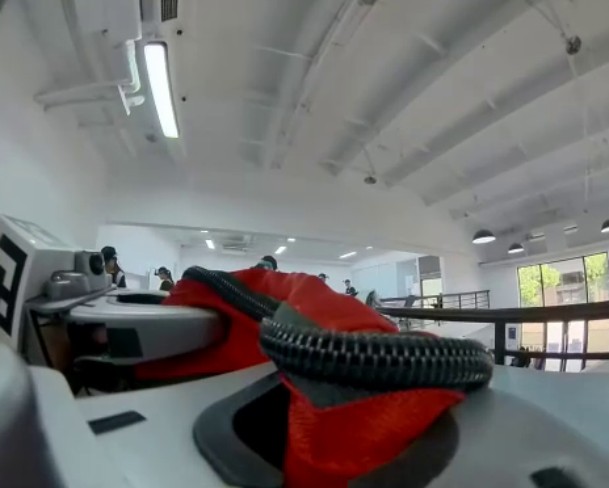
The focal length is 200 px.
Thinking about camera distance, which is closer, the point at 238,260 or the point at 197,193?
the point at 197,193

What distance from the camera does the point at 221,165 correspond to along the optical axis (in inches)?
132.83

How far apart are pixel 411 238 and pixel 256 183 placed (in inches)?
151.09

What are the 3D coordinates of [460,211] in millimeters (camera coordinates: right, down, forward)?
(4493, -1026, 4741)

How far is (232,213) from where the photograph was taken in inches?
132.92

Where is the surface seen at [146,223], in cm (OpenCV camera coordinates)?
(-266.3, -37.5, 293.6)

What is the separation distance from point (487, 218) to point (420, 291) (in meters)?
3.213

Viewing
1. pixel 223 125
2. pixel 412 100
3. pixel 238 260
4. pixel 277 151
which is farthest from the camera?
pixel 238 260

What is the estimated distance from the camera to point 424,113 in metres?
2.413

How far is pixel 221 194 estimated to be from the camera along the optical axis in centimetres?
334.8

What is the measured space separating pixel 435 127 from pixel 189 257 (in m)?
7.598

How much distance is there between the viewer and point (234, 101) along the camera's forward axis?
2.250m

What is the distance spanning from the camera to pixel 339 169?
3.731 meters

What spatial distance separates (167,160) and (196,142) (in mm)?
744

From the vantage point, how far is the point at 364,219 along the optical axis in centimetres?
417.9

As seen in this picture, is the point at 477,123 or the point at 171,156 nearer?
the point at 477,123

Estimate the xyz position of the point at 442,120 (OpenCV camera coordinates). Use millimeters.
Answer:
(2130, -2042, 2447)

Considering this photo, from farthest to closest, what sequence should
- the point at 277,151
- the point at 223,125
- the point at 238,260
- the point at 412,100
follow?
the point at 238,260 → the point at 277,151 → the point at 223,125 → the point at 412,100

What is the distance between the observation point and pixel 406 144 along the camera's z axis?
316.3 cm

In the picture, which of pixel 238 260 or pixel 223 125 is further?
pixel 238 260

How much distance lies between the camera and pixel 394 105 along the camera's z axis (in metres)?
2.289

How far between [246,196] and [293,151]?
45.37 inches

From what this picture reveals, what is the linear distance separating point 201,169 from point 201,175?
100mm
